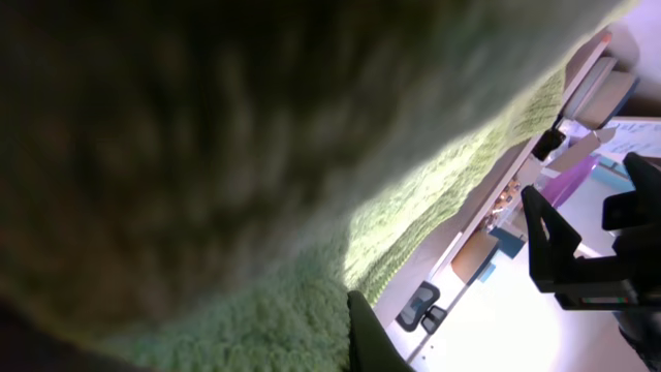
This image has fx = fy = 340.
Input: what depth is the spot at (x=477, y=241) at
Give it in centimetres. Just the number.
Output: 94.9
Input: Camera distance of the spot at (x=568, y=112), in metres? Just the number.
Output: 0.920
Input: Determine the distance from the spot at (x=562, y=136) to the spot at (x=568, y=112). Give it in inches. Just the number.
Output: 2.7
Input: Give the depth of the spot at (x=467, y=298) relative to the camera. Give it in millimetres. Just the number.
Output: 3188
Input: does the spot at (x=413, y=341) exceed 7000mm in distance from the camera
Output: no
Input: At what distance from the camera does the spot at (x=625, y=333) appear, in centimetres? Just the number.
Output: 25.8
